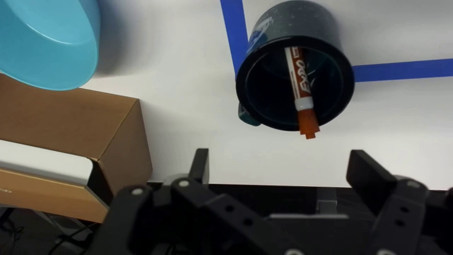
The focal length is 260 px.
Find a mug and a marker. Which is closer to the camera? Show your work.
Mug: at (300, 22), depth ≈ 22.2 cm
Marker: at (299, 76), depth ≈ 24.9 cm
Compare the depths: 22.2 < 24.9
Answer: mug
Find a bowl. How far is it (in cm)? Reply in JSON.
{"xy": [49, 45], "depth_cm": 33.9}
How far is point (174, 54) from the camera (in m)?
0.337
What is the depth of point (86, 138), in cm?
33.9
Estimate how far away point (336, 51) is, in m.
0.202
